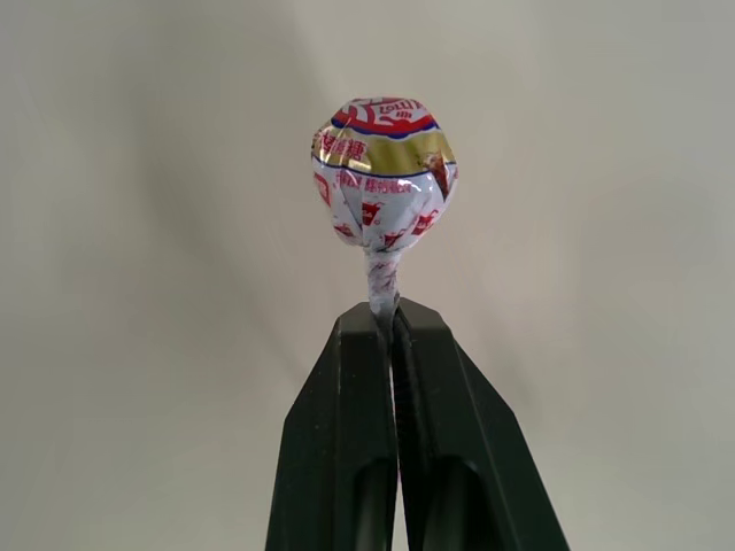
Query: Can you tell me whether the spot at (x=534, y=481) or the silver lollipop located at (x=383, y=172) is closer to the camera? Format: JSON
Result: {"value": "spot at (x=534, y=481)"}
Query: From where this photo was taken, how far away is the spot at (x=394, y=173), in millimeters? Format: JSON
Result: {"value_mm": 80}
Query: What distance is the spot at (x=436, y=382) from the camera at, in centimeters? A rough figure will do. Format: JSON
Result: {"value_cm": 7}
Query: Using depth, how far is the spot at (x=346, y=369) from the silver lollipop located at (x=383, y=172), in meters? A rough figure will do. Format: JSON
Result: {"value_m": 0.03}
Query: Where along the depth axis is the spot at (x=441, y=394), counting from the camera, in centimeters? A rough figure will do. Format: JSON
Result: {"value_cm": 7}
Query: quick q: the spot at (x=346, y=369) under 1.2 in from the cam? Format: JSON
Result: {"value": false}
